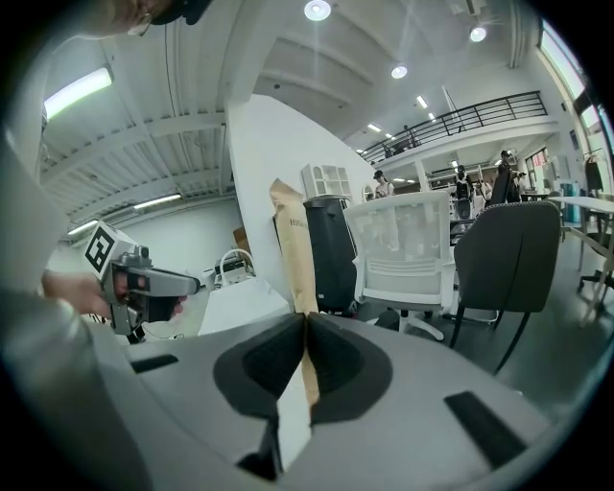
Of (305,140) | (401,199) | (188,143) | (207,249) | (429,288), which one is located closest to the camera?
(401,199)

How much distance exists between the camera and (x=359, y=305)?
1.194 meters

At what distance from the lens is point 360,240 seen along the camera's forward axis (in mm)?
700

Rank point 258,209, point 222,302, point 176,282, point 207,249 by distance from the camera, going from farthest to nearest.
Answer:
point 207,249, point 258,209, point 222,302, point 176,282

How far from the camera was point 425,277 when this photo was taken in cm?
53.4

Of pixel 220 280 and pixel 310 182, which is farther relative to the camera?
pixel 310 182

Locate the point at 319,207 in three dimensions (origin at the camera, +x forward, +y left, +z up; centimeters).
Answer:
(102.5, -9.7, 25.7)

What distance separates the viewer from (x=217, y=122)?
129.4 centimetres

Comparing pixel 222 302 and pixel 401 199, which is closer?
pixel 401 199

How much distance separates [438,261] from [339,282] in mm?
696

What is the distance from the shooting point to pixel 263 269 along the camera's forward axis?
1256 millimetres

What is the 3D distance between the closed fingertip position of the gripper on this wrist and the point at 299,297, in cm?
1.1

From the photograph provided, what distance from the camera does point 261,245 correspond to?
1255 mm

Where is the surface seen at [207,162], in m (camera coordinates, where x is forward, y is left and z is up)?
(2.334, 1.967, 1.607)

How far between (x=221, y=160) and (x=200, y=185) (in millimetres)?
1611

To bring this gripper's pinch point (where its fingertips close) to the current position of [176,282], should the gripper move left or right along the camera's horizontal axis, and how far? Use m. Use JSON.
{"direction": "left", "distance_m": 0.174}

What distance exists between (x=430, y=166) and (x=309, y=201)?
5.543m

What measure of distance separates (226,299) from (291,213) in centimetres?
103.0

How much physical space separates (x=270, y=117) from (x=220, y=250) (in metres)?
3.649

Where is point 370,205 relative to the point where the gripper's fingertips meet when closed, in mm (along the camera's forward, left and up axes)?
(433, -263, 202)

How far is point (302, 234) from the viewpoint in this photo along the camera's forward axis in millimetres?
122

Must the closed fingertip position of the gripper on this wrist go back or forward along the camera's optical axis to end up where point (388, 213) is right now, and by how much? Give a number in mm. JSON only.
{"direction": "forward", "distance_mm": 418}

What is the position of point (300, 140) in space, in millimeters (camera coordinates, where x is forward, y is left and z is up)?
(2310, 105, 1868)

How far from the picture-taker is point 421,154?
345.5 centimetres

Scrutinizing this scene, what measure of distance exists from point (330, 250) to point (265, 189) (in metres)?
0.827

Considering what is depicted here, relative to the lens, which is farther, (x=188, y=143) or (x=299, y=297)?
(x=188, y=143)

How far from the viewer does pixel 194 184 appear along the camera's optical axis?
2.970 m
